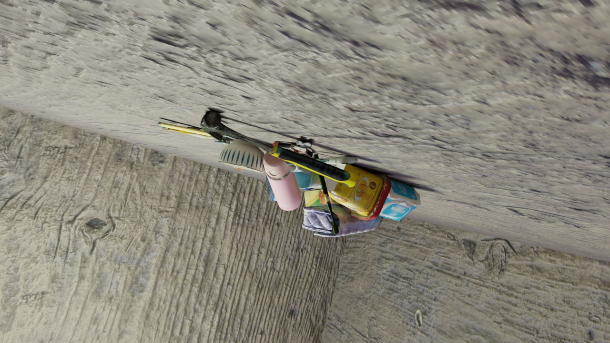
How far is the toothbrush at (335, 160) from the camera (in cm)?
92.2
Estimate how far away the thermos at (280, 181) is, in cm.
107.8
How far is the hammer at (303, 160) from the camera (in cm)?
84.3
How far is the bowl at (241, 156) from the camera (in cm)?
106.2
